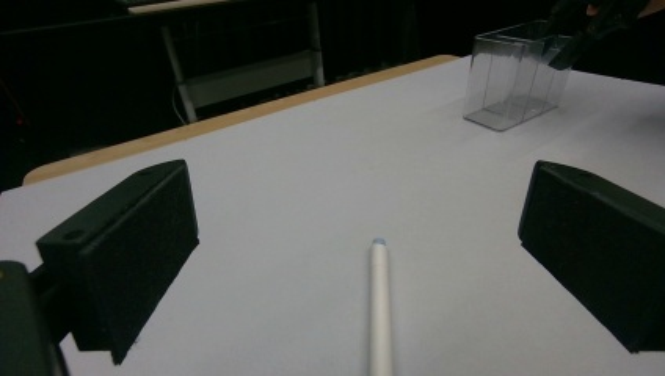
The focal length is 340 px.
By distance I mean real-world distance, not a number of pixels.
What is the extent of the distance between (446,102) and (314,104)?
0.652 feet

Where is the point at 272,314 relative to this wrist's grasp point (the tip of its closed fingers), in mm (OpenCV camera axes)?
(-46, 91, 124)

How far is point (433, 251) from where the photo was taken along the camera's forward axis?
266mm

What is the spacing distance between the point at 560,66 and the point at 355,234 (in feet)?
1.00

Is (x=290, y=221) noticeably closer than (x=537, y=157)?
Yes

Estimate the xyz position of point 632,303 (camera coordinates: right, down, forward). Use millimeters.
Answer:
(60, 23, 68)

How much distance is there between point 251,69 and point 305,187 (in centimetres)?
167.1

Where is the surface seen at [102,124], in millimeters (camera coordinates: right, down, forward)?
(-1285, -357, 1889)

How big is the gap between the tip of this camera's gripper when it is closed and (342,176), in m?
0.26

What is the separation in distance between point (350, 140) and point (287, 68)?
1658mm

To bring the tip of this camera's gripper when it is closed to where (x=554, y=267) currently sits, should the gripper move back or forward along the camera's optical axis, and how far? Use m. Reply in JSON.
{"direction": "back", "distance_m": 0.022}

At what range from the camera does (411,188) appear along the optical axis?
0.34 metres

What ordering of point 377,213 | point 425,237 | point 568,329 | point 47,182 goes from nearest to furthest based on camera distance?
1. point 568,329
2. point 425,237
3. point 377,213
4. point 47,182

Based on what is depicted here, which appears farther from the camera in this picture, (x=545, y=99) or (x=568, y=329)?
(x=545, y=99)

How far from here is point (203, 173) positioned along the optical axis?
0.39 metres

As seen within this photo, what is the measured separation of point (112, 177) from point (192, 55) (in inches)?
72.78

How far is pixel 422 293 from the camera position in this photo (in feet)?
0.77

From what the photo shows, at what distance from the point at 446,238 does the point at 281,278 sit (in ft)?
0.44

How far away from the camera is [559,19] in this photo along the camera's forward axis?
37.7 cm

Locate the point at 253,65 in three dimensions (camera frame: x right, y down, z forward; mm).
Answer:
(-433, -673, 1853)

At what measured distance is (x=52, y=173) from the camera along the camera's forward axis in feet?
1.50

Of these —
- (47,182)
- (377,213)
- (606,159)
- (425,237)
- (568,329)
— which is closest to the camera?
(568,329)

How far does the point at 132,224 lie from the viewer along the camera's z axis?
6.7cm

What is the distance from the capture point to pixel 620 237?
7.0 cm

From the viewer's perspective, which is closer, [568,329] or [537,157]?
[568,329]

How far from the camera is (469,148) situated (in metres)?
0.39

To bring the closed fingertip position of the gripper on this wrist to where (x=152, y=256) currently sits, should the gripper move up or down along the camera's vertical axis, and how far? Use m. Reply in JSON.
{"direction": "down", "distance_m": 0.019}
